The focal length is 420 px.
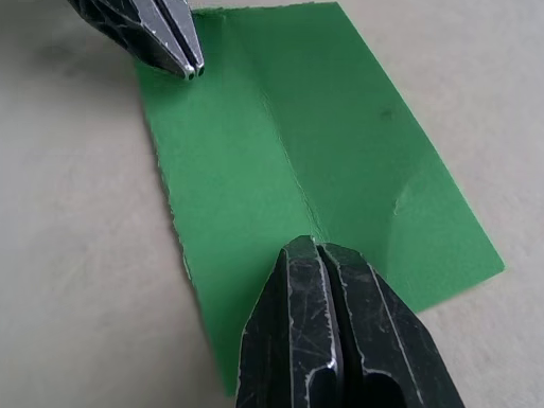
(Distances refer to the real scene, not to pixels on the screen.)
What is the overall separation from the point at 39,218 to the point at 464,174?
124mm

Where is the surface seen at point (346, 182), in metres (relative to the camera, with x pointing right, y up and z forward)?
(0.021, 0.006, 0.116)

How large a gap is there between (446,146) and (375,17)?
59 mm

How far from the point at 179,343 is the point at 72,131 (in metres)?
0.084

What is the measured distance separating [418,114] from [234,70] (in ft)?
0.202

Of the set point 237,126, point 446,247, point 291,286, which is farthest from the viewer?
point 237,126

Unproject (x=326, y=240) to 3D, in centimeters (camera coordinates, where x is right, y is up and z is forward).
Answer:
(1.4, -0.9, 10.9)

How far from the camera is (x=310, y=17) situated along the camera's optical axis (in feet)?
0.489

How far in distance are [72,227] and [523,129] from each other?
13.3 centimetres

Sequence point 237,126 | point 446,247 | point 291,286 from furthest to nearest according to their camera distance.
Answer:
1. point 237,126
2. point 446,247
3. point 291,286

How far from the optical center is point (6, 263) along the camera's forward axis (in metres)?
0.122

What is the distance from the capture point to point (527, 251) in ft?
0.324

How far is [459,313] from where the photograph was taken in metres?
0.095

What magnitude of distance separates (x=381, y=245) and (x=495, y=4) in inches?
3.94

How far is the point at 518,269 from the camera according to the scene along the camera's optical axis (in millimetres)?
97

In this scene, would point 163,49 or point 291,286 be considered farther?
point 163,49

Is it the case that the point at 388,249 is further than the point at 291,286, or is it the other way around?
the point at 388,249

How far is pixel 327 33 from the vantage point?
0.144 metres

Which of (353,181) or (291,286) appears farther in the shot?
(353,181)

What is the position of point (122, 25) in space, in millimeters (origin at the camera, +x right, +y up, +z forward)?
(-44, 53, 123)

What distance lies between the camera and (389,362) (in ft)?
0.191

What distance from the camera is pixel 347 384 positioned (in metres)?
0.060

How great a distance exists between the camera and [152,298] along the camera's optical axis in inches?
4.28
